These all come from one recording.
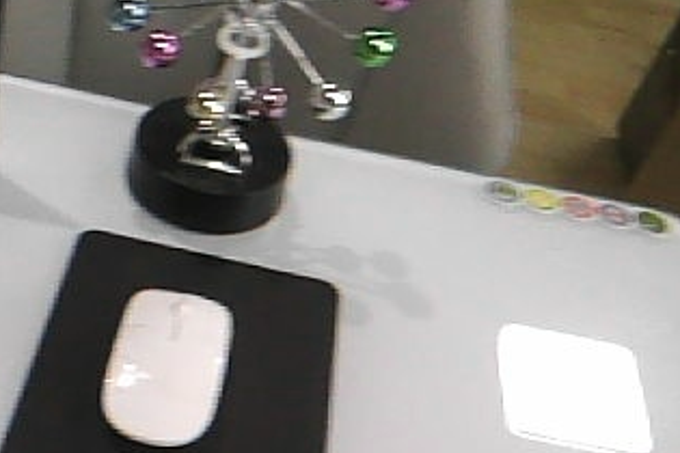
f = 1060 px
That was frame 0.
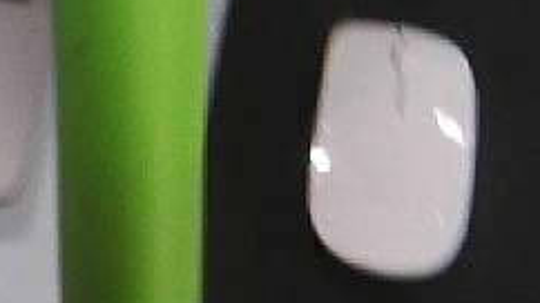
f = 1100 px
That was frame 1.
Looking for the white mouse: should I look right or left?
right
